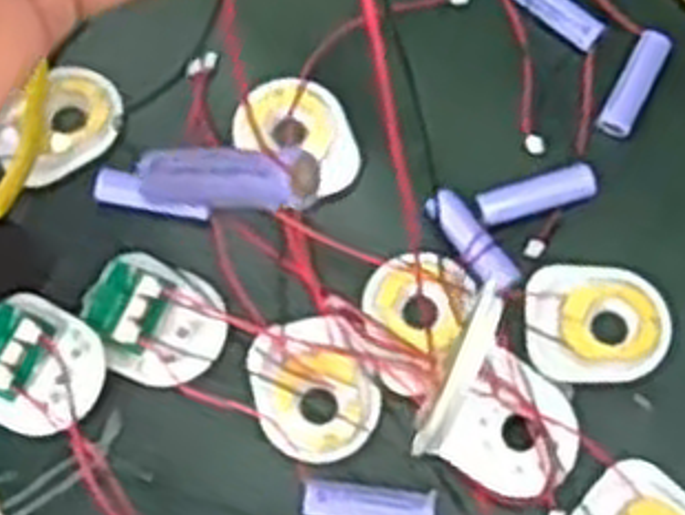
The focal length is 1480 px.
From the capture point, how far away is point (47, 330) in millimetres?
613

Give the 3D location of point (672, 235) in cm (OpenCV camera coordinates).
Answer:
(14.2, -1.0, 64.1)

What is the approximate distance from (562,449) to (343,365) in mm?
94

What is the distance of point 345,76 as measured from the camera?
658mm

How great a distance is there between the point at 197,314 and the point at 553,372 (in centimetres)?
14.8

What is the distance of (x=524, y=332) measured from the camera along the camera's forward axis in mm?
618

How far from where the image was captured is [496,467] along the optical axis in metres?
0.593

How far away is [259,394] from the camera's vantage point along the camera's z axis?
612 millimetres

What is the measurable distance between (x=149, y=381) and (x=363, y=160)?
13.3 centimetres

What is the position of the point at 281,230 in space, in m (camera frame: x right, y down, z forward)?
(-0.026, -0.011, 0.629)

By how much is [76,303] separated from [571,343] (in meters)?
0.209

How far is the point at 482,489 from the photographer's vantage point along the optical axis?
1.950ft

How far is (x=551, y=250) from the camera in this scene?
63.6 cm

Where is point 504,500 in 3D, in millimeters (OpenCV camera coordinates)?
(64, 95, 592)

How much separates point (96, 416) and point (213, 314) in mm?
63

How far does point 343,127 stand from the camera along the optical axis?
2.140 feet

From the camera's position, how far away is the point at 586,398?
0.613 metres
